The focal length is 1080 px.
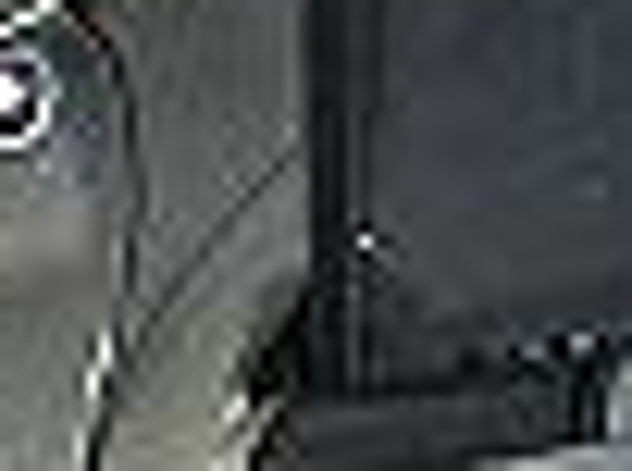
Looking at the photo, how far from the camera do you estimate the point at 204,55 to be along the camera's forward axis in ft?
1.873

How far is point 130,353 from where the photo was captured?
0.556m

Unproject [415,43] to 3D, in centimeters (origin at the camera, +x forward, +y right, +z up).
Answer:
(54.6, 5.1, 9.7)

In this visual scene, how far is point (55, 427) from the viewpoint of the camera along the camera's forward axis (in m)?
0.575

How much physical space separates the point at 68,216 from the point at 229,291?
0.115 meters

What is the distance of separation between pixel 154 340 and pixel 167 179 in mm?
81

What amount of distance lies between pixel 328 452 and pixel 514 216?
0.507 feet

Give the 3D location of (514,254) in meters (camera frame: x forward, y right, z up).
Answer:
(0.478, 0.089, -0.008)

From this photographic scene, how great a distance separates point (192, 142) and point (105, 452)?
15.6 centimetres

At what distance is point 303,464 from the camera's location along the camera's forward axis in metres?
0.383

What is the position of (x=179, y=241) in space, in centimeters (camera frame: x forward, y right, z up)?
(55.3, -6.4, -0.3)

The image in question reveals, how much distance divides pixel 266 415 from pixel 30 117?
26.7 centimetres

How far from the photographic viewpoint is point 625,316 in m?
0.440

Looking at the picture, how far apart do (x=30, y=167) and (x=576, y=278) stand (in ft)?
1.016

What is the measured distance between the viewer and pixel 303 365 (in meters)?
0.494

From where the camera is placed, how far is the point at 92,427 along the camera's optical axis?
0.559 metres

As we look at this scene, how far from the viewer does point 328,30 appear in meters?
0.549

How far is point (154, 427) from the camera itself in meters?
0.538
